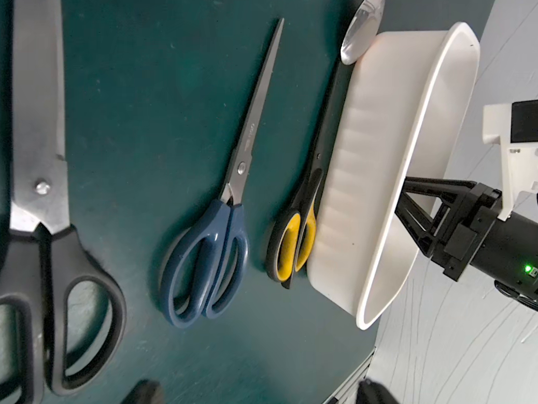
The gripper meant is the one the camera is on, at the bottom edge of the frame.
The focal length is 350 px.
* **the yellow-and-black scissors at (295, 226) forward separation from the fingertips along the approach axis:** 16.5 cm
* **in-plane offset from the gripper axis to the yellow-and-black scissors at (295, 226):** right by 2.6 cm, down by 4.3 cm
